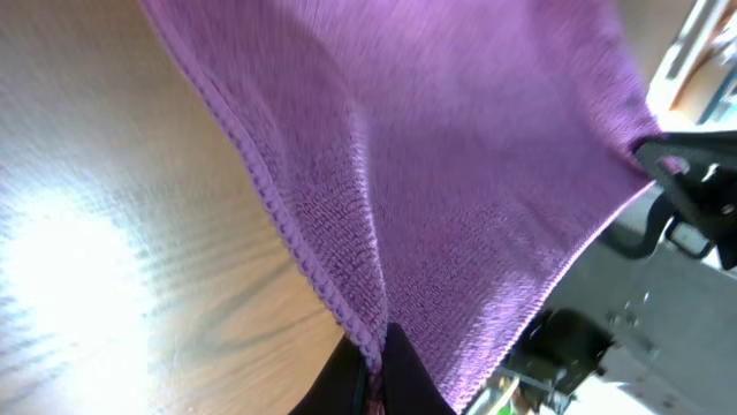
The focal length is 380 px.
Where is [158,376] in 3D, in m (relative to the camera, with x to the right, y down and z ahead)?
(-0.117, 0.092, 0.203)

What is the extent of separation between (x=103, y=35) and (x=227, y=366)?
0.20m

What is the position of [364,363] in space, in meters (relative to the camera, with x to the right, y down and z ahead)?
(-0.002, 0.031, 0.075)

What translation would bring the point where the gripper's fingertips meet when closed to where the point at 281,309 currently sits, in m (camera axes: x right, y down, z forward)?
(-0.060, 0.035, 0.158)

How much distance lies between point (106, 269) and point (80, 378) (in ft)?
0.20

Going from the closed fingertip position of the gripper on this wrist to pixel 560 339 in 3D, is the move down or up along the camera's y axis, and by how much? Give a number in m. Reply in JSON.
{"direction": "down", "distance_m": 0.113}

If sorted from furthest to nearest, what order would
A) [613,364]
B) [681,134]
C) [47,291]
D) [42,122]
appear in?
[613,364] > [681,134] > [47,291] > [42,122]

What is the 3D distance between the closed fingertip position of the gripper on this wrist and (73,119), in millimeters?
119

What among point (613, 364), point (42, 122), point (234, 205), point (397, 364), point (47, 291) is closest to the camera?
point (397, 364)

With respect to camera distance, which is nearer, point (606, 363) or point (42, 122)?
point (42, 122)

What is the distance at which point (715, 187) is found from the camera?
23.4 centimetres

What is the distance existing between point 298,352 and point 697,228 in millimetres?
294

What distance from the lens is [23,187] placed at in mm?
121

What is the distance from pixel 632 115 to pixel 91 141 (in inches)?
11.35

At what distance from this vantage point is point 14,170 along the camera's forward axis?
0.386 ft

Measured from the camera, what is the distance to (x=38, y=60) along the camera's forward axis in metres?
0.11

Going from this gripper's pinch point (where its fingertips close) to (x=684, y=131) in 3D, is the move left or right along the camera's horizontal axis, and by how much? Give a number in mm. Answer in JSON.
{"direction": "right", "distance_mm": 194}

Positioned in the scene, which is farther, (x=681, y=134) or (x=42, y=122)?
(x=681, y=134)

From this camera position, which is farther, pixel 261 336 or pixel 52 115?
pixel 261 336

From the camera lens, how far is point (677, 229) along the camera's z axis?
5.137 ft

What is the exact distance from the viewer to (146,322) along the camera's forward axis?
0.592 feet

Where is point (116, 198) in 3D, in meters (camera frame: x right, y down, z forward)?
(-0.099, -0.004, 0.144)

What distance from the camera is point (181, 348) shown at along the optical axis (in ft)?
0.67

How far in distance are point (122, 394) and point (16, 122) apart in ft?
0.48

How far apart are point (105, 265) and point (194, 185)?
0.157 ft

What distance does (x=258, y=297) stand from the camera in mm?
230

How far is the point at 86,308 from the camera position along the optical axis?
156mm
